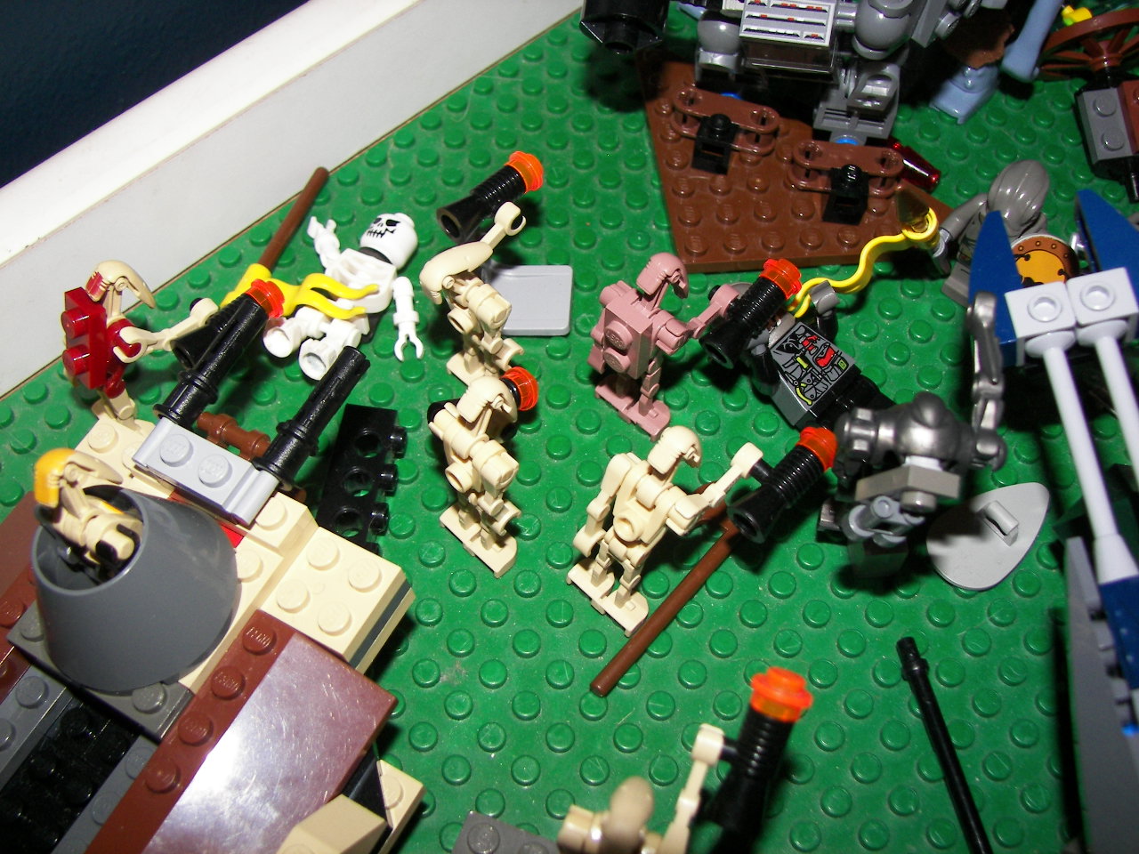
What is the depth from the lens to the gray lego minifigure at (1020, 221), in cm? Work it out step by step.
Edge pixels: (943, 282), (1048, 189)
Physical size across the line of sight: about 2.7 cm
Apparent size = sqrt((1048 - 943)^2 + (282 - 189)^2) = 140 px
Focal length: about 1350 px
Distance from the camera = focal length * physical size / apparent size = 1350 * 2.7 / 140 = 26.0 cm
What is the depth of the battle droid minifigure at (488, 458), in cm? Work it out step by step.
Edge pixels: (523, 367), (495, 576)
Physical size across the line of sight: about 3.6 cm
Apparent size = sqrt((523 - 495)^2 + (576 - 367)^2) = 211 px
Distance from the camera = focal length * physical size / apparent size = 1350 * 3.6 / 211 = 23.0 cm
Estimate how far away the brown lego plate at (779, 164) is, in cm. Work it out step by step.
Edge pixels: (664, 205), (949, 207)
Physical size across the line of sight: about 6.3 cm
Apparent size = sqrt((949 - 664)^2 + (207 - 205)^2) = 285 px
Distance from the camera = focal length * physical size / apparent size = 1350 * 6.3 / 285 = 29.8 cm
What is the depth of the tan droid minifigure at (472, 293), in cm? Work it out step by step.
Edge pixels: (503, 204), (498, 374)
Physical size across the line of sight: about 3.1 cm
Apparent size = sqrt((503 - 498)^2 + (374 - 204)^2) = 170 px
Distance from the camera = focal length * physical size / apparent size = 1350 * 3.1 / 170 = 24.6 cm
